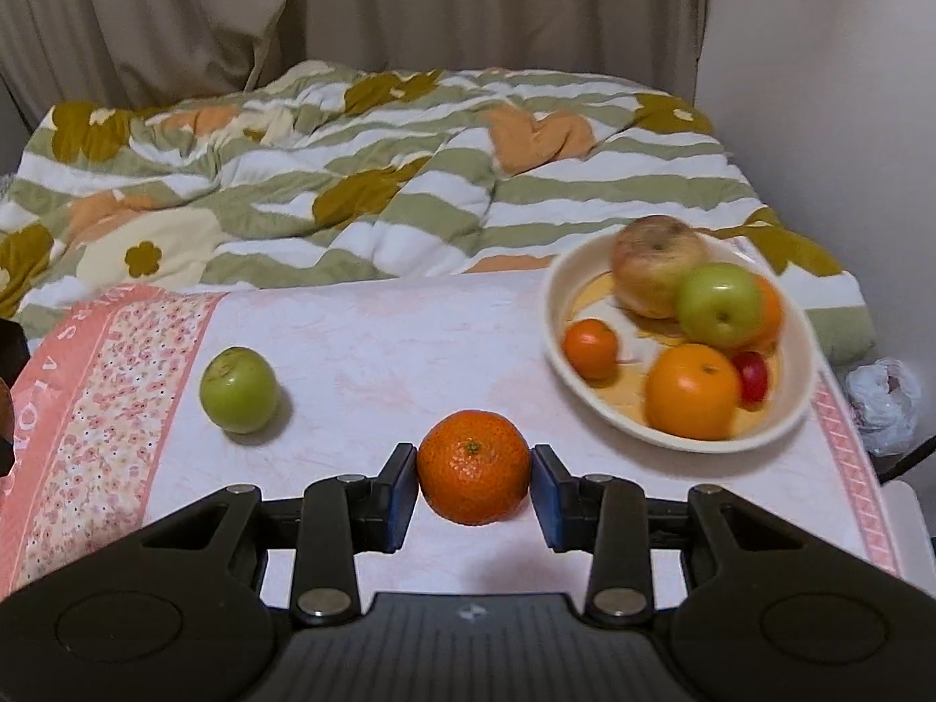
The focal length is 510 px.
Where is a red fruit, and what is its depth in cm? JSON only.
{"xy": [750, 367], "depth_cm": 28.4}
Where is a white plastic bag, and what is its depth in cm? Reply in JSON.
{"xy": [885, 392], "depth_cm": 58.0}
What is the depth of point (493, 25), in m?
1.189
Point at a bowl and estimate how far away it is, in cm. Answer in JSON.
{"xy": [577, 267], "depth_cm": 35.6}
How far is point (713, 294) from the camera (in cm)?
26.2
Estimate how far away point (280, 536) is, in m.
0.091
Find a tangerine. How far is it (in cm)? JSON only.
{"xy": [472, 459], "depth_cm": 12.6}
